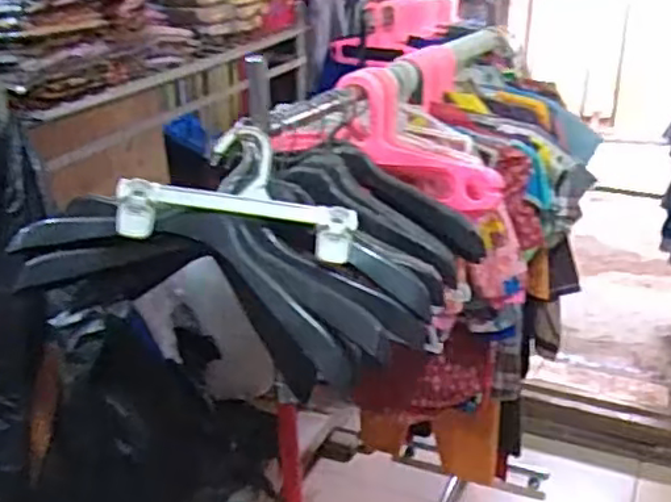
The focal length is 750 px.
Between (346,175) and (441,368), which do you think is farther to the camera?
(441,368)

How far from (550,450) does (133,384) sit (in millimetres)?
1440

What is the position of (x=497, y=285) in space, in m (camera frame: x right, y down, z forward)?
(0.256, 0.055, 1.199)

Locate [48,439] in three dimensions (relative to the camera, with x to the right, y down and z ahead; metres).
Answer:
(-0.390, 0.256, 0.996)

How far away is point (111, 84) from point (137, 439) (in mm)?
594

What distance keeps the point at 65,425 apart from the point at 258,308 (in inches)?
15.18

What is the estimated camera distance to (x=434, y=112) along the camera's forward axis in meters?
1.276

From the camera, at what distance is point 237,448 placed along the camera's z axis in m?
1.659

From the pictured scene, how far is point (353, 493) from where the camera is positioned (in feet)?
6.971

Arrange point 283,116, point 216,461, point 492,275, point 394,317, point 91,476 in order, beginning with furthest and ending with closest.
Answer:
point 216,461, point 492,275, point 91,476, point 283,116, point 394,317

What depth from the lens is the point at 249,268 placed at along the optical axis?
80.2cm

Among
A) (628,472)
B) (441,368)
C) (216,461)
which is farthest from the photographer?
(628,472)

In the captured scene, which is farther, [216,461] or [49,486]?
[216,461]

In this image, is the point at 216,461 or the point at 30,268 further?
the point at 216,461

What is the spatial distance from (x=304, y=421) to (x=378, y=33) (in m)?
1.291

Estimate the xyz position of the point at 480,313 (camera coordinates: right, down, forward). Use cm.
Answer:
(23.8, 10.3, 124.5)

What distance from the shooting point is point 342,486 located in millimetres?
2105

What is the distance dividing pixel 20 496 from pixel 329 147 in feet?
2.116

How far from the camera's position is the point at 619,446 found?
213.1cm

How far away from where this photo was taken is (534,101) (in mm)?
1477

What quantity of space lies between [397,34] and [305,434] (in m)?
1.377

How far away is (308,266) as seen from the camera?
0.814 meters

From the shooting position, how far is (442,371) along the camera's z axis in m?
1.385
